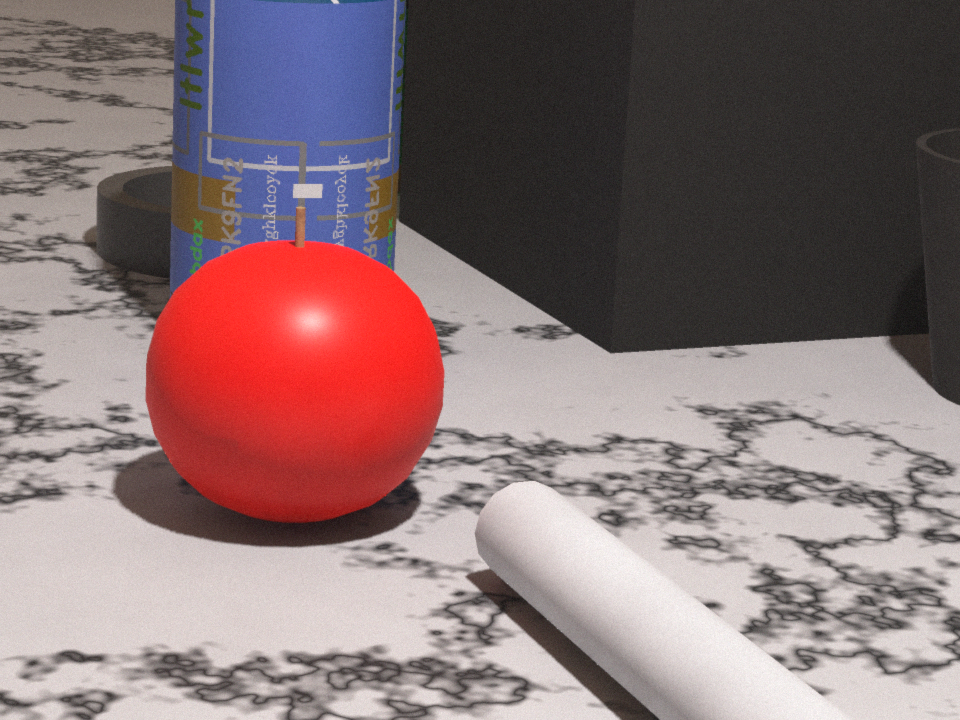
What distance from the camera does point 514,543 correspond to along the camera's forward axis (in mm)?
572

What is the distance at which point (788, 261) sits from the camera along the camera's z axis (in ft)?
2.703

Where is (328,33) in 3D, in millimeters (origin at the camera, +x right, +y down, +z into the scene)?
(-47, -101, 750)

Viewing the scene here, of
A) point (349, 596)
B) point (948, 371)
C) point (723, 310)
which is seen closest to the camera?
point (349, 596)

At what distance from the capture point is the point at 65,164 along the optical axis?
1058 mm

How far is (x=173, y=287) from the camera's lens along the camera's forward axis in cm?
79.3

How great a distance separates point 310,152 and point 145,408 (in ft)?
0.326

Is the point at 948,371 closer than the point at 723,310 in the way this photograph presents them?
Yes

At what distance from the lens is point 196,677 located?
1.746 ft

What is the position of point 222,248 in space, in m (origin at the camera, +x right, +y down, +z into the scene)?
(-0.082, -0.035, 0.770)

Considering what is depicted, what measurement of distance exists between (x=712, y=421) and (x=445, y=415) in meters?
0.082

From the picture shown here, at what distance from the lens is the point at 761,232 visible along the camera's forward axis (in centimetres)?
81.7

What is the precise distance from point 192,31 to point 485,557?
0.246 meters

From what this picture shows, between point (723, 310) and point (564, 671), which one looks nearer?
point (564, 671)

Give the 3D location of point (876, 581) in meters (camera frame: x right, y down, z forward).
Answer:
(0.100, 0.056, 0.612)

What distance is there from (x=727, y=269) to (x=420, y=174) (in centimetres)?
18.4

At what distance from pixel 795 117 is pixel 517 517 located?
27.8 centimetres

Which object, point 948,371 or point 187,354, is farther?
point 948,371

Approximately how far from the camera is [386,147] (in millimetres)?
778

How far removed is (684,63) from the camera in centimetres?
78.8

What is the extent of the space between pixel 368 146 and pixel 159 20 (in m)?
0.756

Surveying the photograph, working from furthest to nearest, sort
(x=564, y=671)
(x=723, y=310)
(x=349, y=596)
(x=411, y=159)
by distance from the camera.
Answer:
(x=411, y=159) > (x=723, y=310) > (x=349, y=596) > (x=564, y=671)

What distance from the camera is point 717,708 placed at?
484mm
